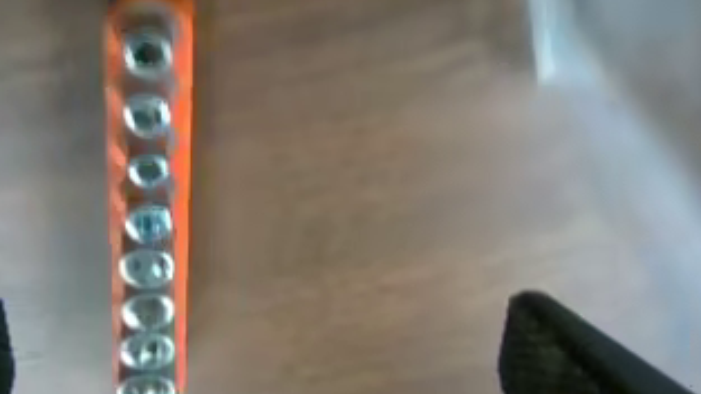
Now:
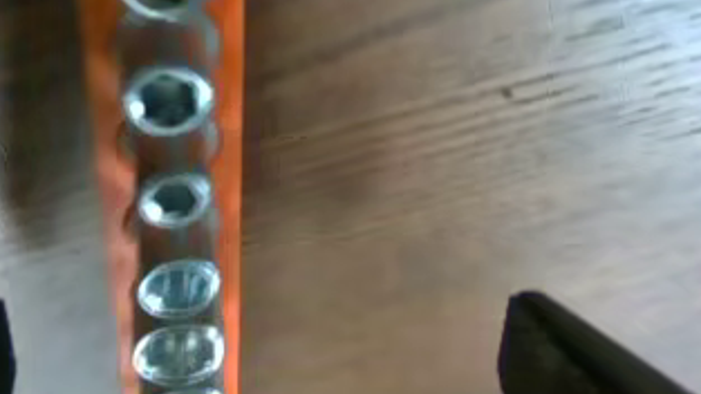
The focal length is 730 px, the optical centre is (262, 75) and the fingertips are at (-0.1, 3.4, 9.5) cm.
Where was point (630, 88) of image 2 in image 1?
[434, 132]
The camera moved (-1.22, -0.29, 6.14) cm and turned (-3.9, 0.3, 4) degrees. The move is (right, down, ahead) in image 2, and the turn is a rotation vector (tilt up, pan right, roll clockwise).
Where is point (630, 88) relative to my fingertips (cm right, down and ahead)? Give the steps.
Same point in image 1: (434, 132)
Lens distortion: small
Without the rotation = (434, 132) rotated by (3.9, -0.3, -4) degrees = (431, 70)
Shift in x = 431 - 630 = -199 px
Pixels from centre = 431 - 262 = 169 px
Depth = (focal length * move right - pixels from centre * move ahead) / shift = (730 * (-1.22) - 169 * 6.14) / (-199) = (-890.6 - 1037.66) / (-199) = -1928.26 / (-199) = 9.7 cm
Right of the camera = (x - centre x) * depth / focal length = (630 - 262) * 9.7 / 730 = 4.9 cm
Down from the camera = (y - centre y) * depth / focal length = (88 - 75) * 9.7 / 730 = 0.2 cm
From the fingertips = (right, down, depth) - fingertips = (4.9, 0.2, 9.7) - (-0.1, 3.4, 9.5) = (5.0, -3.2, 0.2) cm
If I closed now, would that point be between the fingertips? no
